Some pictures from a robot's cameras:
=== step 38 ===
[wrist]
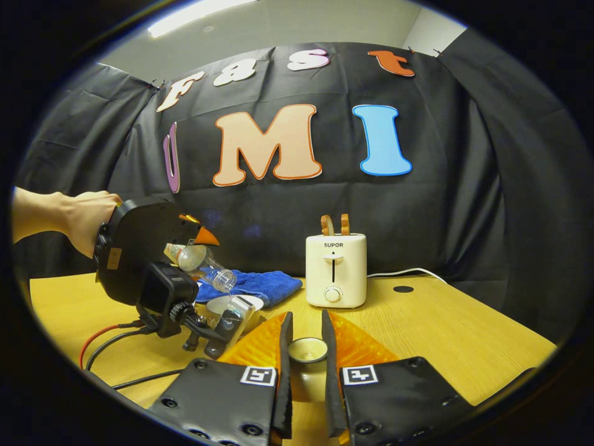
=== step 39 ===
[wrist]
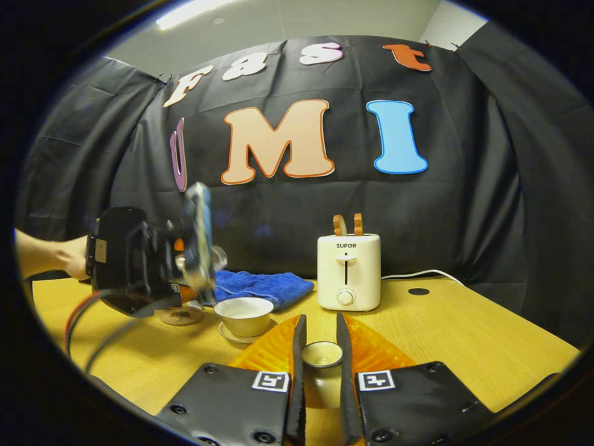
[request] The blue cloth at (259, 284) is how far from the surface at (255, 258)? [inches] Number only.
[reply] 8.8
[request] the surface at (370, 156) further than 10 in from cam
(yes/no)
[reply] yes
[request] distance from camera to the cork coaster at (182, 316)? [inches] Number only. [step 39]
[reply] 12.3
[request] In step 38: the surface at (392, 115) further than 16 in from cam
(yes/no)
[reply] yes
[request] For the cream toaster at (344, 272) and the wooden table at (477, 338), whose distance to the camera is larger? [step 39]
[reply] cream toaster
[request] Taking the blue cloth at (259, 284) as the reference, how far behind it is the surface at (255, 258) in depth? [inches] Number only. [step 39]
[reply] 8.5
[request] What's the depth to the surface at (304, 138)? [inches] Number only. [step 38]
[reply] 22.9
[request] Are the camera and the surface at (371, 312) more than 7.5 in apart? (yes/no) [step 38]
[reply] yes
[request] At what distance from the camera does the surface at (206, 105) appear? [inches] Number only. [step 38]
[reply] 26.0
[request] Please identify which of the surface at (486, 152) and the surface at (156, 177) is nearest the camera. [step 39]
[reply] surface at (486, 152)
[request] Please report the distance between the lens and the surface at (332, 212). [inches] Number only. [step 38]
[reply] 23.2
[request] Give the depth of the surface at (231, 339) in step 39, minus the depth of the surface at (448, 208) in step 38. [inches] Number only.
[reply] -9.3
